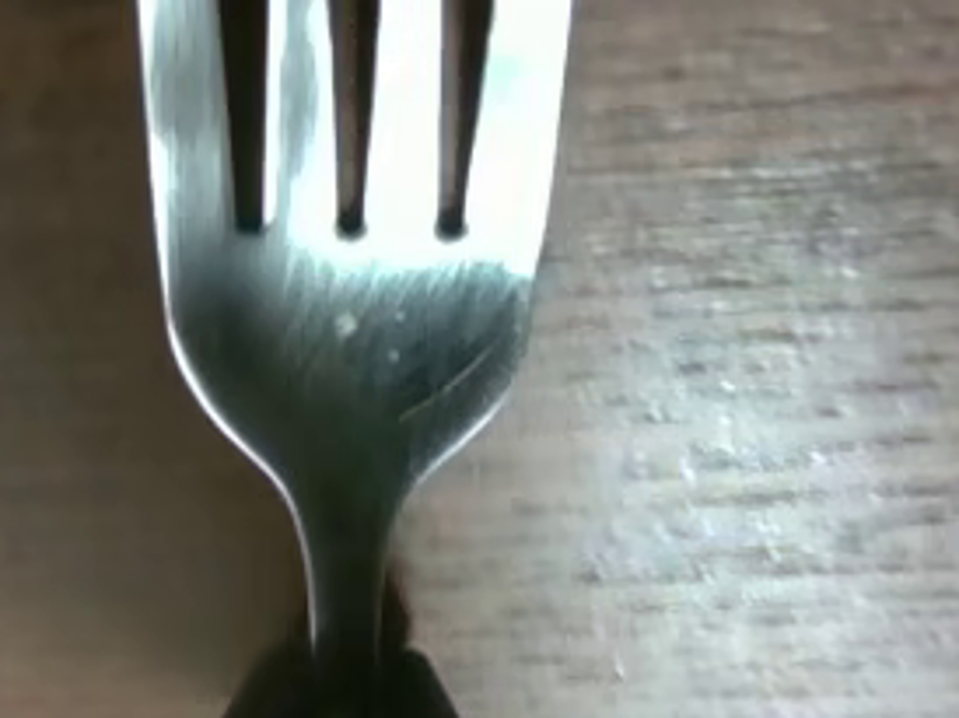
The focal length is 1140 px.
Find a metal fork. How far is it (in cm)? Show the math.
Position in the image: (348, 327)
Edges: (162, 285), (530, 285)
Apparent size = 530 - 162 = 368 px
Physical size ≈ 2.5 cm
Distance from the camera = focal length · physical size / apparent size = 1140 · 2.5 / 368 = 7.7 cm
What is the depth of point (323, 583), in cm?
9.1
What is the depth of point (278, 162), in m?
0.073
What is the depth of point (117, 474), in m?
0.086
